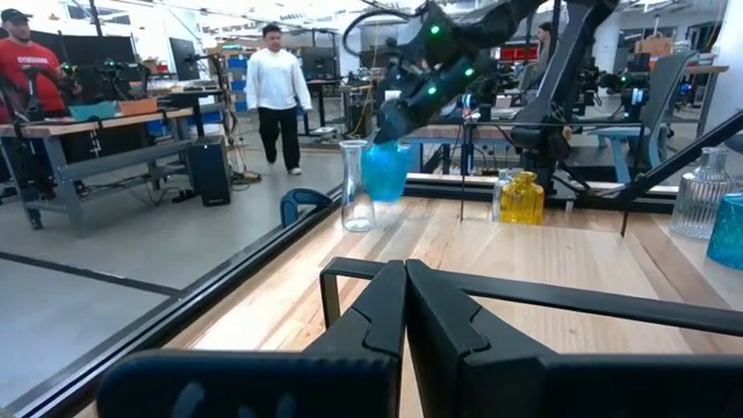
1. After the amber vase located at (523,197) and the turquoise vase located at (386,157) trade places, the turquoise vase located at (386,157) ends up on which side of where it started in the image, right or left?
right
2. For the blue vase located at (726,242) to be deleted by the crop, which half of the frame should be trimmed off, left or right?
right
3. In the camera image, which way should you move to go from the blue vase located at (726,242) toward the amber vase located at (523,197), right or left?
left
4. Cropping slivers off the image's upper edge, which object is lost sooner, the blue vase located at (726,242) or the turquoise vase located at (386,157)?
the turquoise vase
